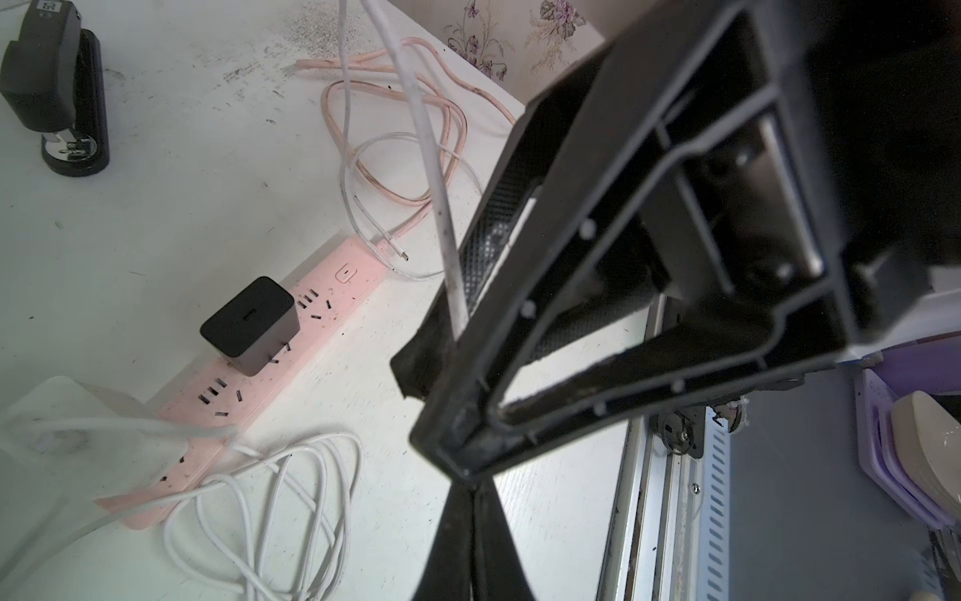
<question>Poking the black charger at 255,324 so it moves away from the image's vertical centre line: left or right side?</question>
<answer>Right</answer>
<question>Gust hitting the pink power strip at 225,397 on its centre-facing side: would it move right or left in the photo?</question>
<answer>Left</answer>
